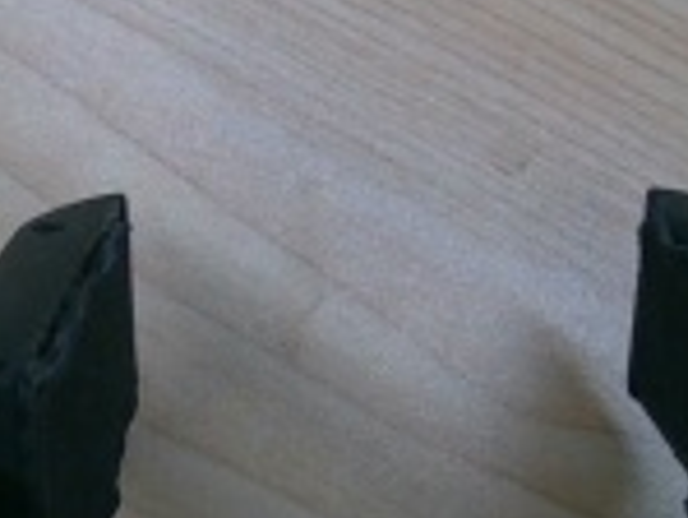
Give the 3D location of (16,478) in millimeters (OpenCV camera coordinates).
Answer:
(-21, 14, 65)

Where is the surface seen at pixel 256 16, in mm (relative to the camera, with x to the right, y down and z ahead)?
(-12, -32, 131)

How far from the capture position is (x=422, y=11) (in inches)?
5.25

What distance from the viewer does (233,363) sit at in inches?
4.49

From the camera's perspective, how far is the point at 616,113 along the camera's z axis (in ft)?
0.427

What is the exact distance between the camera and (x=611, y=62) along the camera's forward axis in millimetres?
133

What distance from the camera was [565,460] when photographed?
11.3 centimetres

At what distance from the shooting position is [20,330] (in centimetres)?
7.0

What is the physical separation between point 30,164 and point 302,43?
0.125ft

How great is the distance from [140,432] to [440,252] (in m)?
0.041

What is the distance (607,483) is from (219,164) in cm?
5.8

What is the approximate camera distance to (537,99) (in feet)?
0.426

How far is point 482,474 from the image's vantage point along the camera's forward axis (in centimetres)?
11.2

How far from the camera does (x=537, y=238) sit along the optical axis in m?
0.123

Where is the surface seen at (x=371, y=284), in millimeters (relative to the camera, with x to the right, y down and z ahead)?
(3, 3, 119)

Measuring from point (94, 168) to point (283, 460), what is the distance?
0.042 meters
